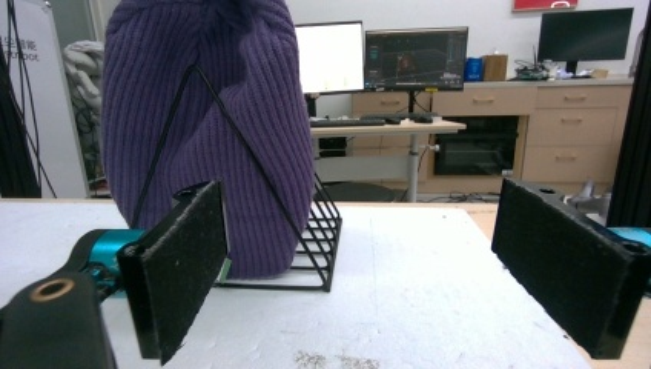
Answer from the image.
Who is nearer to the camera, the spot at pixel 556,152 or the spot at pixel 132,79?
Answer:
spot at pixel 132,79
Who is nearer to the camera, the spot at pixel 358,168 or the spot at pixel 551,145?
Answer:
spot at pixel 358,168
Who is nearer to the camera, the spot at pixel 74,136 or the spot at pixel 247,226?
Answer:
spot at pixel 247,226
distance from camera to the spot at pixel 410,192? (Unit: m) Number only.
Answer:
2.03
